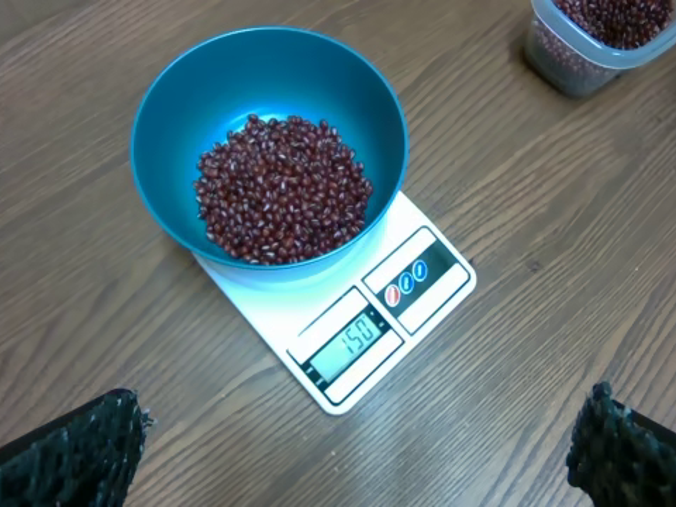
Of the spot at pixel (442, 211) and the spot at pixel (316, 368), nearest the camera position is the spot at pixel (316, 368).
The real-world distance between the spot at pixel (656, 214) and the spot at pixel (134, 293) is approximately forty-four centimetres.
The distance between the lens and the spot at pixel (134, 293) is thirty-five centimetres.
The spot at pixel (656, 214) is at a depth of thirty-eight centimetres.
The spot at pixel (16, 331) is at a depth of thirty-four centimetres.
